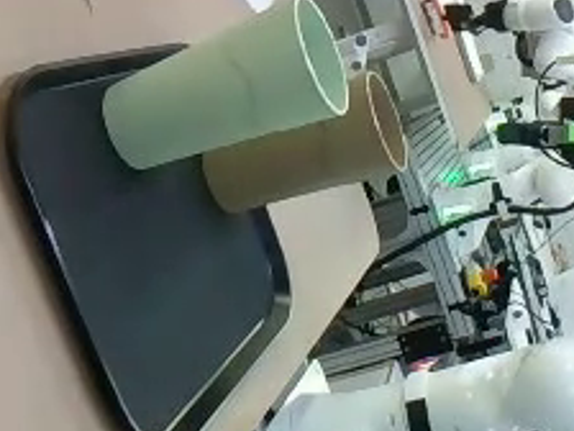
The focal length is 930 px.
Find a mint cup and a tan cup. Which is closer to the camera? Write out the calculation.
Mint cup: at (265, 75), depth ≈ 58.3 cm
Tan cup: at (362, 144), depth ≈ 71.7 cm
Comparison: 58.3 < 71.7
Closer: mint cup
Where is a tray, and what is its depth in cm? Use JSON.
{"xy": [172, 286], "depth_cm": 66.3}
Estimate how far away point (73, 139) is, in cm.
58.4
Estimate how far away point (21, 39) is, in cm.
55.6
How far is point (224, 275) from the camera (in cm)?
75.5
